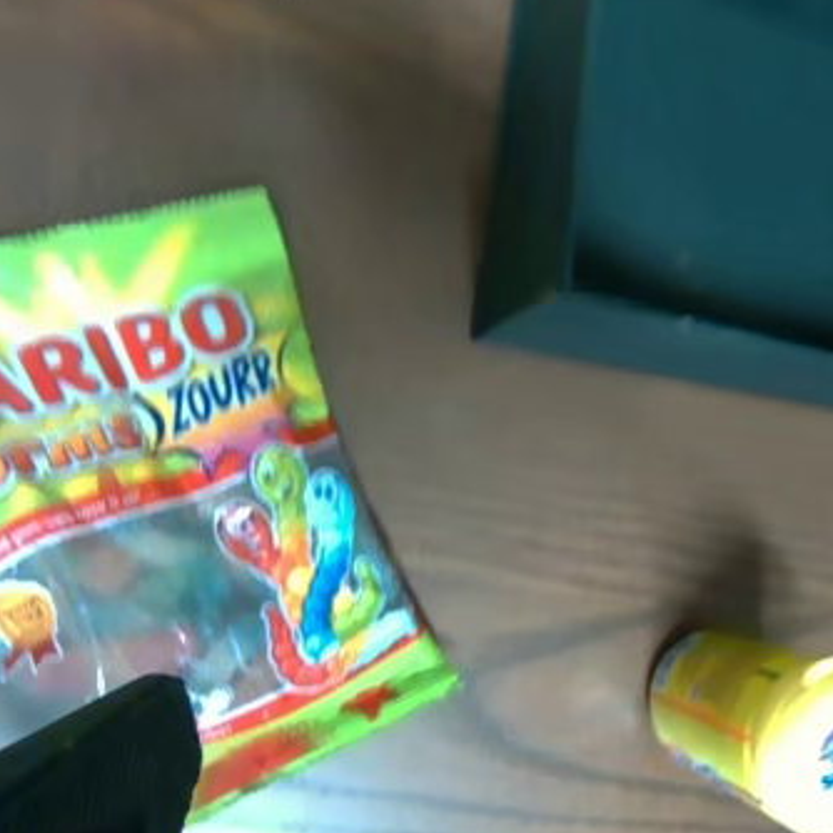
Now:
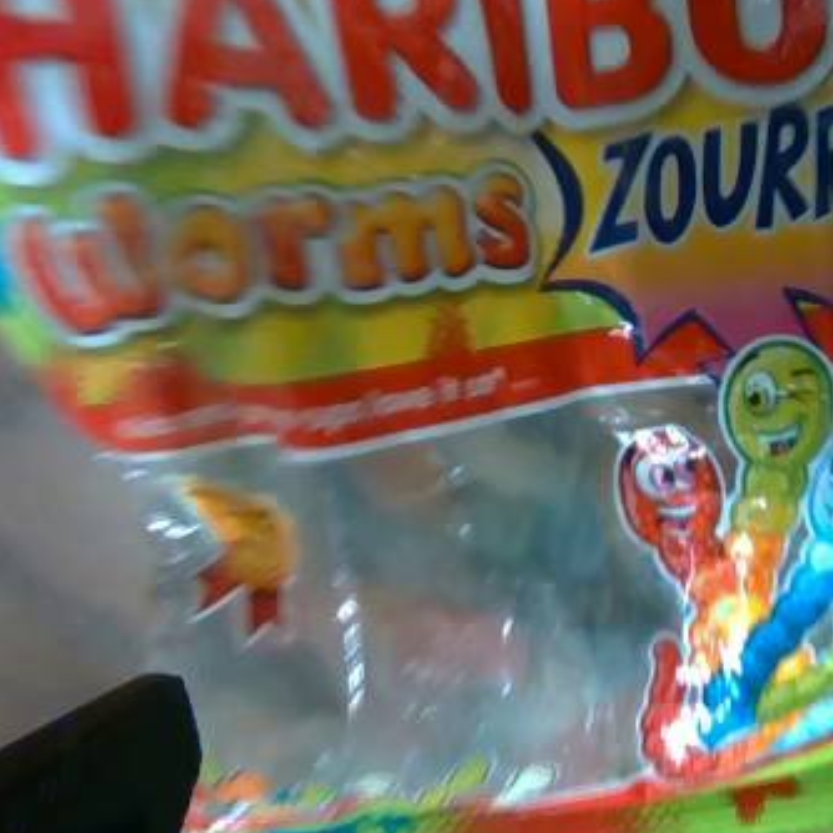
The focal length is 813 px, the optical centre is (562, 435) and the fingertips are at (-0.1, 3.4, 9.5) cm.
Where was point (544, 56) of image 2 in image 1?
[128, 365]
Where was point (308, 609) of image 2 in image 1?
[69, 646]
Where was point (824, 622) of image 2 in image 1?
[348, 572]
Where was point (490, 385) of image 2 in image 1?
[135, 497]
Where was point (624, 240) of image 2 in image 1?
[186, 428]
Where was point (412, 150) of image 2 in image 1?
[74, 413]
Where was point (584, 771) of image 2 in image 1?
[249, 691]
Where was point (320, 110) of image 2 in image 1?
[28, 406]
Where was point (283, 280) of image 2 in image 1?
[23, 472]
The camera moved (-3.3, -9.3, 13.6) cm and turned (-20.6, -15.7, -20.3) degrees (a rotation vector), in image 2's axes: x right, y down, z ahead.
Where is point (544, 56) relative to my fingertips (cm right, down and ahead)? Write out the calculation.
In image 1: (128, 365)
Lens distortion: small
Without the rotation = (128, 365) rotated by (20.6, 15.7, 20.3) degrees = (448, -44)
Shift in y = -44 − 56 = -100 px
Pixels from centre = -44 − 435 = -479 px
Depth = (focal length × move down − pixels from centre × move ahead) ÷ shift = (813 × (-9.3) − (-479) × 13.6) ÷ (-100) = (-7560.9 − (-6514.4)) ÷ (-100) = -1046.5 ÷ (-100) = 10.5 cm
Right of the camera = (x − centre x) × depth ÷ focal length = (544 − 562) × 10.5 ÷ 813 = -0.2 cm
Down from the camera = (y − centre y) × depth ÷ focal length = (56 − 435) × 10.5 ÷ 813 = -4.9 cm
Offset = (right, down, depth) − fingertips = (-0.2, -4.9, 10.5) − (-0.1, 3.4, 9.5) = (-0.1, -8.3, 1.0) cm
If I closed now, would that point be between the fingertips? no
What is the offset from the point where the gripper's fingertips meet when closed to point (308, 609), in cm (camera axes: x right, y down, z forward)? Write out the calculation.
In image 1: (69, 646)
Lens distortion: small
Without the rotation = (69, 646) rotated by (20.6, 15.7, 20.3) degrees = (344, 219)
Shift in y = 219 − 609 = -390 px
Pixels from centre = 219 − 435 = -216 px
Depth = (focal length × move down − pixels from centre × move ahead) ÷ shift = (813 × (-9.3) − (-216) × 13.6) ÷ (-390) = (-7560.9 − (-2937.6)) ÷ (-390) = -4623.3 ÷ (-390) = 11.9 cm
Right of the camera = (x − centre x) × depth ÷ focal length = (308 − 562) × 11.9 ÷ 813 = -3.7 cm
Down from the camera = (y − centre y) × depth ÷ focal length = (609 − 435) × 11.9 ÷ 813 = 2.5 cm
Offset = (right, down, depth) − fingertips = (-3.7, 2.5, 11.9) − (-0.1, 3.4, 9.5) = (-3.6, -0.9, 2.4) cm
If I closed now, would that point be between the fingertips? no
